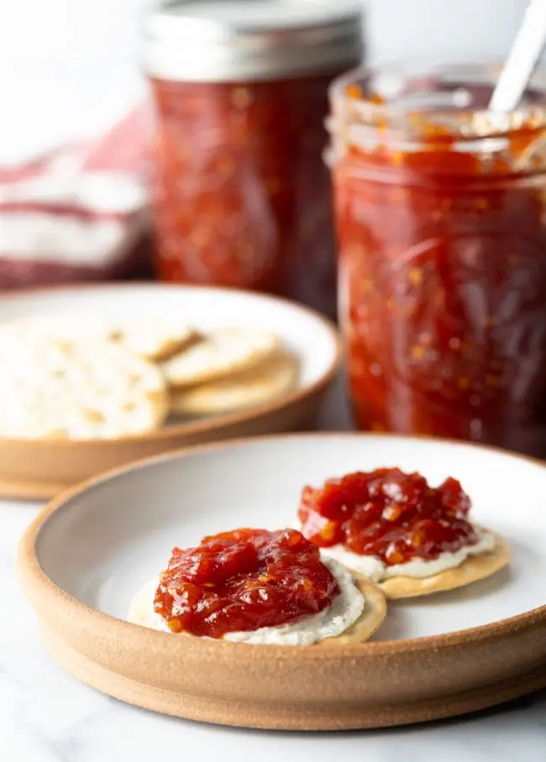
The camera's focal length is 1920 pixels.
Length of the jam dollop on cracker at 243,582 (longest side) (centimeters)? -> Estimated 4 centimeters.
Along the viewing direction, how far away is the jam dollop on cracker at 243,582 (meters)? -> Close to 0.41 meters.
